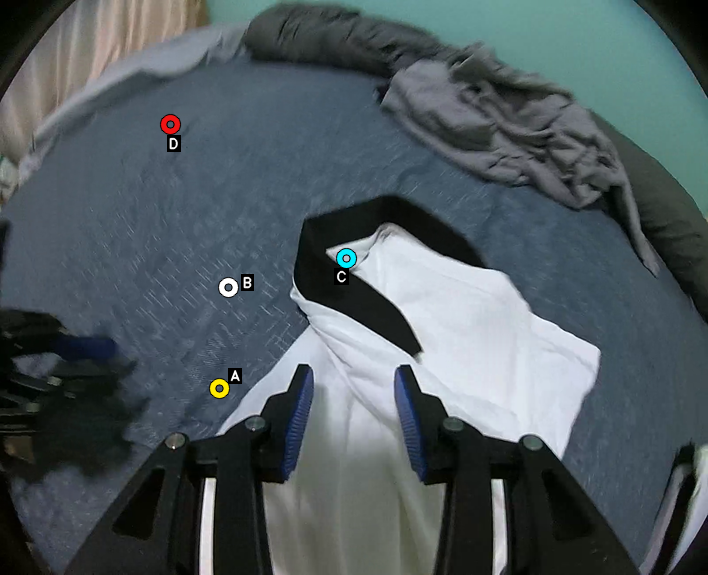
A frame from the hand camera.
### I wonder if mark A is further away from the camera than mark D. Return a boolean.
false

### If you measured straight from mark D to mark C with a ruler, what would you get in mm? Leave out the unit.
483

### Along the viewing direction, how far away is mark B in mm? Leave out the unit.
193

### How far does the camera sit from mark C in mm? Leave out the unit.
184

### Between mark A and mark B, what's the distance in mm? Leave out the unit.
76

